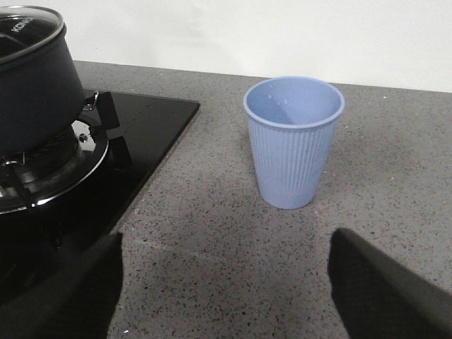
Question: Left of the end effector or right of it, where's the light blue ribbed cup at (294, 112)?
Answer: right

Question: How far ahead of the fingertips is the light blue ribbed cup, measured along the gripper's pointing direction? Report lengths in cm. Digits only.
Answer: 22.2

